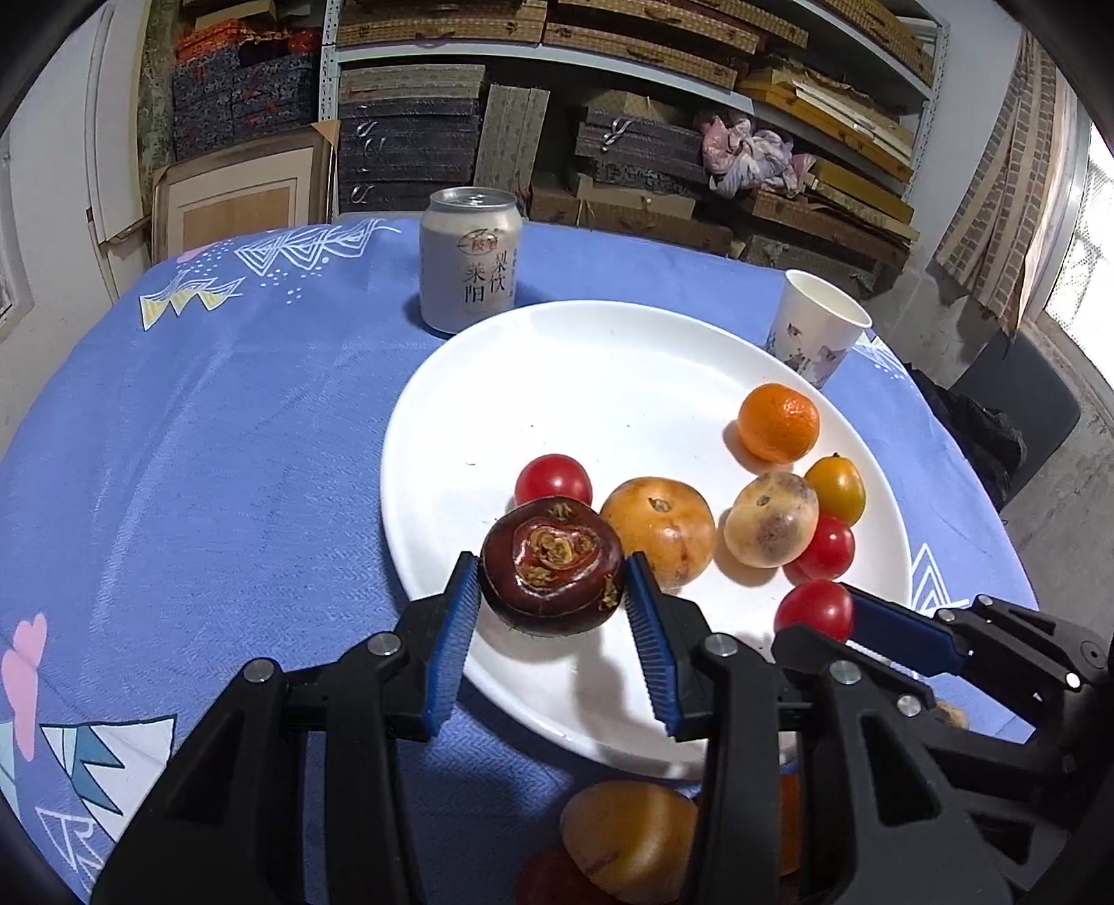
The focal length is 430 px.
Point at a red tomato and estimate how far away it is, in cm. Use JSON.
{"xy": [551, 475], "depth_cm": 15.5}
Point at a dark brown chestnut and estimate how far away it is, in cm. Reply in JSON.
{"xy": [551, 560], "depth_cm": 11.0}
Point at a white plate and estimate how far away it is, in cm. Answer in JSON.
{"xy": [636, 390], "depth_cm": 24.1}
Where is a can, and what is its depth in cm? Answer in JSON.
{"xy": [470, 227], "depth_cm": 21.4}
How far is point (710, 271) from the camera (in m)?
0.41
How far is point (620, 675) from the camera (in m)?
0.13
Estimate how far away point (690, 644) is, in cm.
7.8
